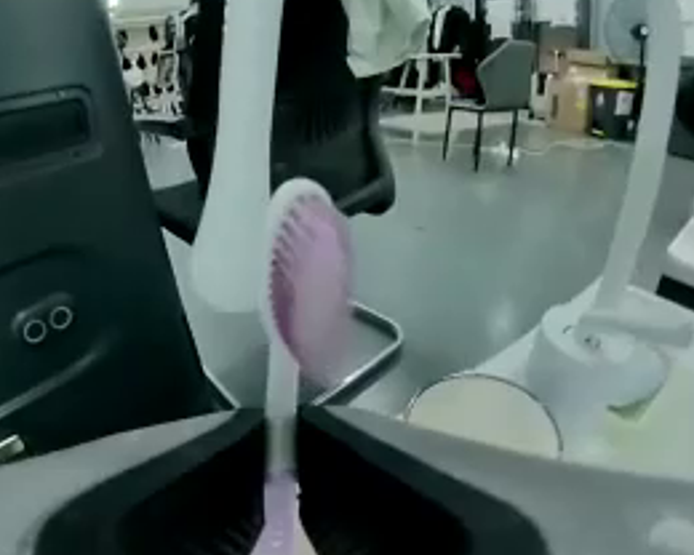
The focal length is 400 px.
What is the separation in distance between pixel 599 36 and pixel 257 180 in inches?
209.61

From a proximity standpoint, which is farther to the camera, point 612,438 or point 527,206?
point 527,206

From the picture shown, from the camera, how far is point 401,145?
3.235m

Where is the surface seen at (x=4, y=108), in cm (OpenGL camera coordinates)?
(-25.2, 11.9, -21.6)

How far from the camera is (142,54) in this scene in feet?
13.320

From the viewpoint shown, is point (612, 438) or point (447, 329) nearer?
point (612, 438)

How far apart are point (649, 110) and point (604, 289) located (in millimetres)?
99

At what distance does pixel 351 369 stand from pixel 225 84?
97.4cm

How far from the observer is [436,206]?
207.5 centimetres

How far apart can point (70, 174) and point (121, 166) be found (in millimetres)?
58

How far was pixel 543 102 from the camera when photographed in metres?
4.025

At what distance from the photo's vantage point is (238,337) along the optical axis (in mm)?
1144

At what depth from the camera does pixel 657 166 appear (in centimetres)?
18.1

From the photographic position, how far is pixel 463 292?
138.4cm

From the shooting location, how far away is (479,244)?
1.690 metres

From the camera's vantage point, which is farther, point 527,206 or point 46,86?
point 527,206

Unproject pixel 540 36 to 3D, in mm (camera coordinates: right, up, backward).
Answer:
(2484, 2844, -4268)
